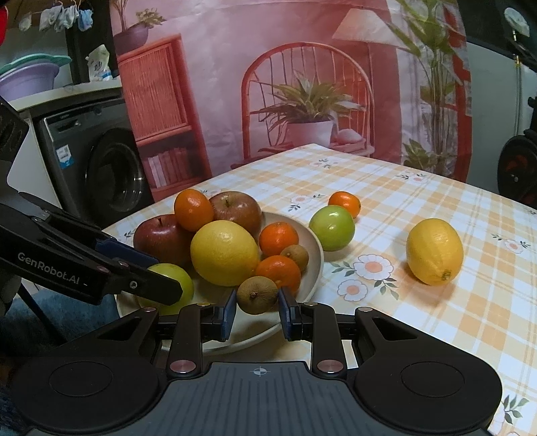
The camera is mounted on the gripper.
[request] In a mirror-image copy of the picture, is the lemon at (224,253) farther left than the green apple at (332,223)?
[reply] no
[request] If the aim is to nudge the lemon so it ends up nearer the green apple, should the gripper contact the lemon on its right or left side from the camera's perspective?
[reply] left
